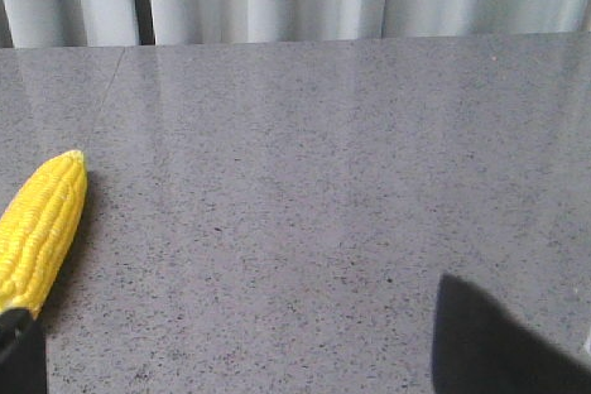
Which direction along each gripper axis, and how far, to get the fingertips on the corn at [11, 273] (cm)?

In the gripper's frame, the offset from the fingertips to the corn at [11, 273] is 12.9 cm left, 10.4 cm down and 21.3 cm forward.

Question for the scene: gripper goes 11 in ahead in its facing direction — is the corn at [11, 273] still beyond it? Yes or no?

No

